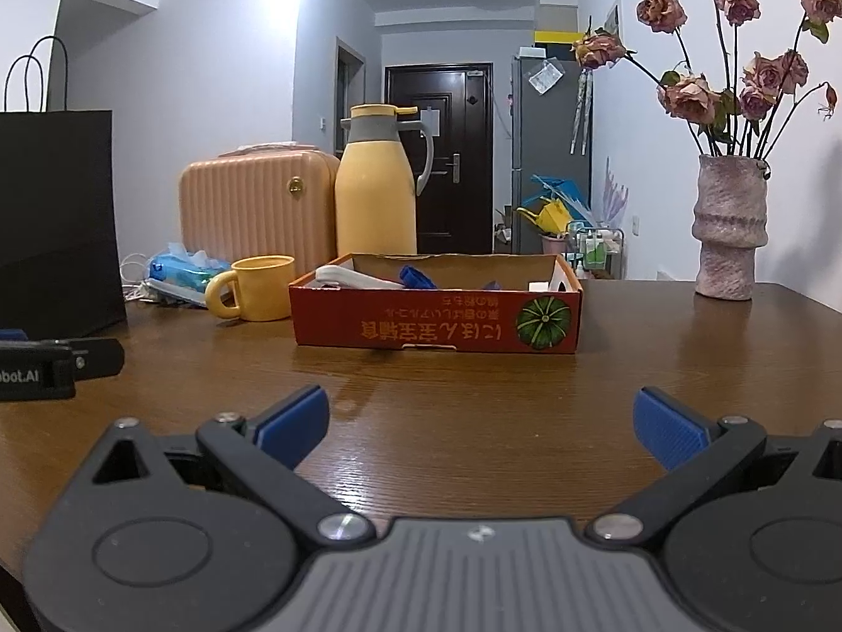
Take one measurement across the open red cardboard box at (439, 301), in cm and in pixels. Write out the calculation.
Physical size ≈ 32.5 cm
Endpoints: (290, 297), (582, 306)
Size in the image = √((582 − 290)² + (306 − 297)²) = 292 px
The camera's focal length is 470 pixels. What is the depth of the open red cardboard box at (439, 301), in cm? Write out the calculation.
Distance = focal length × physical size / size in the image = 470 × 32.5 / 292 = 52.3 cm
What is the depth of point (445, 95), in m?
4.773
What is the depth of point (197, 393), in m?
0.381
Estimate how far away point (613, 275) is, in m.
2.309
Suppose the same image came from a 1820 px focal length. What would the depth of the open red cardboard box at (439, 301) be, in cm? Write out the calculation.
Distance = focal length × physical size / size in the image = 1820 × 32.5 / 292 = 202.6 cm
